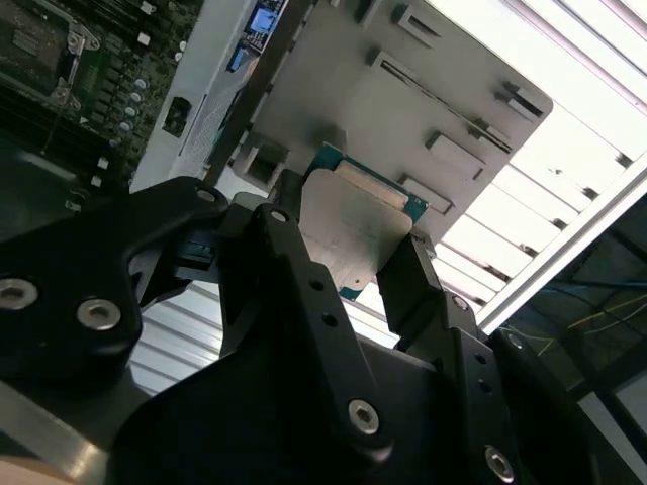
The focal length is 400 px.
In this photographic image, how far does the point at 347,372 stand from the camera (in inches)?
2.66

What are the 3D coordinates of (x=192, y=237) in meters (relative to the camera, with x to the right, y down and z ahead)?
(-0.032, -0.001, 0.100)

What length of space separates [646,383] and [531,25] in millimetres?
1338

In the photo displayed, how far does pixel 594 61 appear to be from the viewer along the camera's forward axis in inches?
13.09

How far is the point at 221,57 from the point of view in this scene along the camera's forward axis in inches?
7.18

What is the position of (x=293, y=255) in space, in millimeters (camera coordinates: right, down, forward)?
(-7, 3, 93)

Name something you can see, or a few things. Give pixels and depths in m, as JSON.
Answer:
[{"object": "chip", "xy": [352, 231], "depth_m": 0.144}]

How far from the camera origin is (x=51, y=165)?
36.7 cm

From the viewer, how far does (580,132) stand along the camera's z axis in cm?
36.2

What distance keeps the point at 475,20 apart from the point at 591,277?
1358 mm

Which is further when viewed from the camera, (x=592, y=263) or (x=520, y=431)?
(x=592, y=263)

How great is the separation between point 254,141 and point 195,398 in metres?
0.330

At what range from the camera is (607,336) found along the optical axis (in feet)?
5.007

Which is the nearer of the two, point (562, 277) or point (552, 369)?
point (562, 277)

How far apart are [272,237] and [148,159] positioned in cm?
14.1

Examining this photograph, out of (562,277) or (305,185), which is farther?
(562,277)

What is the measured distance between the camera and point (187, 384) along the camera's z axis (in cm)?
6.4

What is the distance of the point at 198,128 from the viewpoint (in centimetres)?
22.1
